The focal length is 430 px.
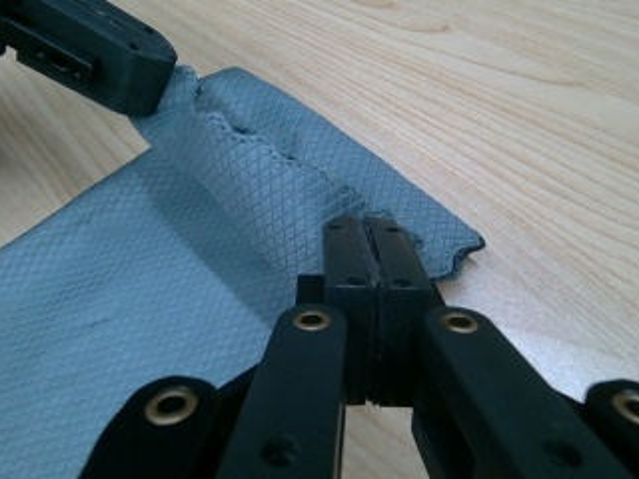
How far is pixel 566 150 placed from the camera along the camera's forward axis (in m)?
0.159

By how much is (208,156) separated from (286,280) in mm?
43

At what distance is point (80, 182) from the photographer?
0.179 metres

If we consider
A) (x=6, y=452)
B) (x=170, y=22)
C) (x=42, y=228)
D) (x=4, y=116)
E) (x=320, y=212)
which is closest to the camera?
(x=320, y=212)

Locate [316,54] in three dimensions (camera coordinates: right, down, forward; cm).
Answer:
(-0.1, -8.7, 20.3)

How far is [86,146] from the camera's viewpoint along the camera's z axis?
0.623 ft

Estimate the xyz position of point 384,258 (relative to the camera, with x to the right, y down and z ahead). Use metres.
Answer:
(0.013, 0.004, 0.085)

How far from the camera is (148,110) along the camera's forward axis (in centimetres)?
13.5

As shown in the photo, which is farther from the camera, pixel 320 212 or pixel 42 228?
pixel 42 228

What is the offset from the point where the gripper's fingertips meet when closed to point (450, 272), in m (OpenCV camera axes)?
(0.027, 0.001, 0.012)

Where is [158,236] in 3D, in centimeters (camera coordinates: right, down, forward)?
(-5.9, -0.1, 16.0)

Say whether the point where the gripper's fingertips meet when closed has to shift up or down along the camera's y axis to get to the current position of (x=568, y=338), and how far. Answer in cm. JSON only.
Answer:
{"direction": "down", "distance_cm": 2.0}

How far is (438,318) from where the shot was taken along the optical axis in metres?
0.072

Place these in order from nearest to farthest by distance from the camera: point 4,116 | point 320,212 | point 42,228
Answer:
point 320,212 → point 42,228 → point 4,116

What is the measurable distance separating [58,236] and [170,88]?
0.073m

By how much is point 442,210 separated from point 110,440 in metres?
0.107

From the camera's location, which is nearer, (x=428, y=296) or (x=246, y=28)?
(x=428, y=296)

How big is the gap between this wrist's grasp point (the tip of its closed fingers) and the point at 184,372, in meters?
0.057

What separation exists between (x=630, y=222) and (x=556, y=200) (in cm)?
2.3

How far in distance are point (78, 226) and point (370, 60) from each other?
141 mm

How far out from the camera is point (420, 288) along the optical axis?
76mm

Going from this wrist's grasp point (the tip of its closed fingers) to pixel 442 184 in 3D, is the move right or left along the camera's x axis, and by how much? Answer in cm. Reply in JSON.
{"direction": "right", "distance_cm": 3.5}

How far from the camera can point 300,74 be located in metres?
0.197

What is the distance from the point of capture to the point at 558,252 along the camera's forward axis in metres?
0.139

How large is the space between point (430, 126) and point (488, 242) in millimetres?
55

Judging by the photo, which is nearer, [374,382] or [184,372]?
[374,382]

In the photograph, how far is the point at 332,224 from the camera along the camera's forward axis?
0.100 meters
